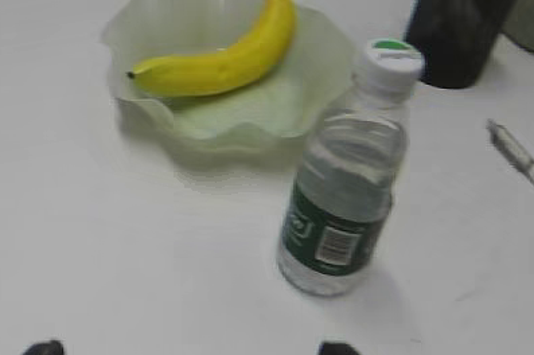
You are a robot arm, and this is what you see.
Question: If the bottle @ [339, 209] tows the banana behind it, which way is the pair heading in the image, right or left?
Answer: right

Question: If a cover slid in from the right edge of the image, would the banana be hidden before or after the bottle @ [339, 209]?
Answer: after

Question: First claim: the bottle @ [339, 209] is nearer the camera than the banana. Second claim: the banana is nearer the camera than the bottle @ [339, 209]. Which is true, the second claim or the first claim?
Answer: the first claim

